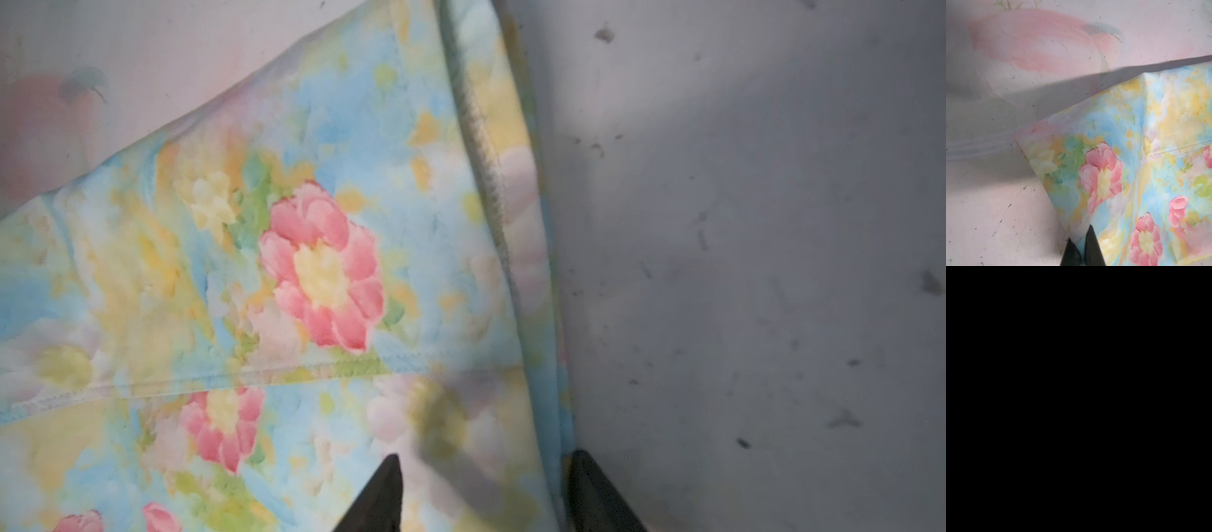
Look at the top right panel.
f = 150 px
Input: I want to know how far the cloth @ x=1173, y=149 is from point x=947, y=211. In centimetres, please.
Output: 26 cm
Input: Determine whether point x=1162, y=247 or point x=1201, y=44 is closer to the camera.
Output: point x=1162, y=247
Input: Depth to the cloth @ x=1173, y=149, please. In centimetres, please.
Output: 19 cm
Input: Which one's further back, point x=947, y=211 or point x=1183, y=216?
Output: point x=1183, y=216
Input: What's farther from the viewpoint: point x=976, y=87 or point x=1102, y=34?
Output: point x=1102, y=34
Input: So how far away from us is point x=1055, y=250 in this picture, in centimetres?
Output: 16 cm
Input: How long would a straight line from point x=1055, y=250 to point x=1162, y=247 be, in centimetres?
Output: 12 cm
